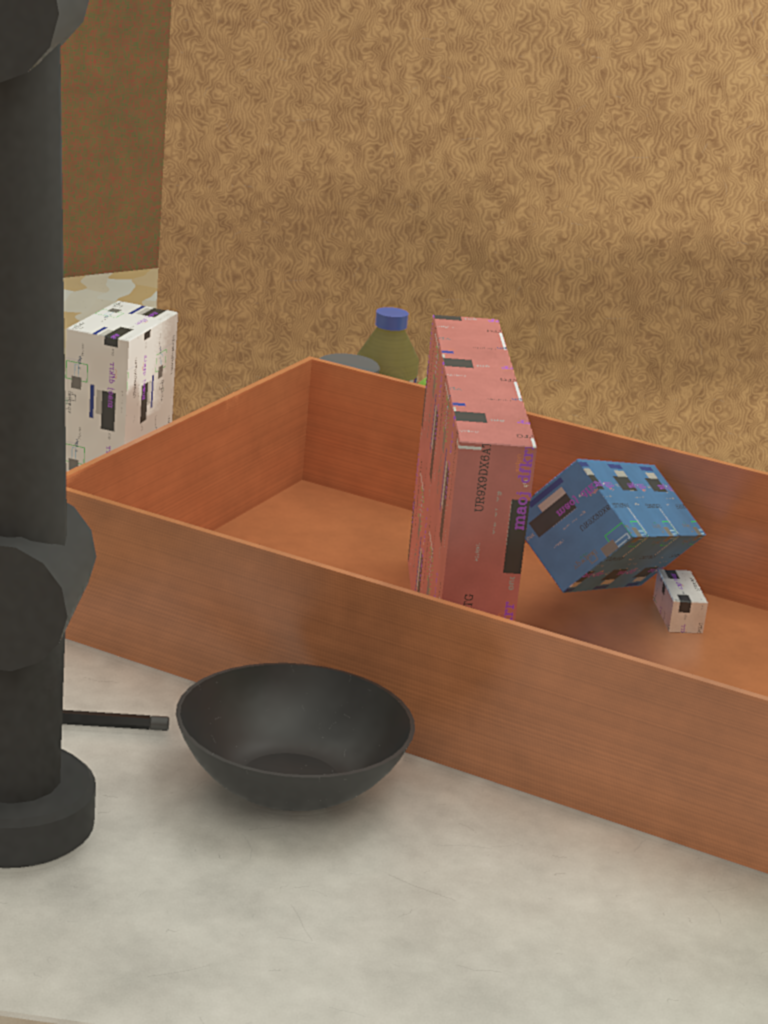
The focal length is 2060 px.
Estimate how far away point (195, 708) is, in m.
1.394
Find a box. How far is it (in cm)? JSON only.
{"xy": [680, 601], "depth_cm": 164.6}
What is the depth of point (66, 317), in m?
4.305
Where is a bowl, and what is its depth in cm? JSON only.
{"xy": [294, 733], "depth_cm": 143.2}
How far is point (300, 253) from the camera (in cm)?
215.1
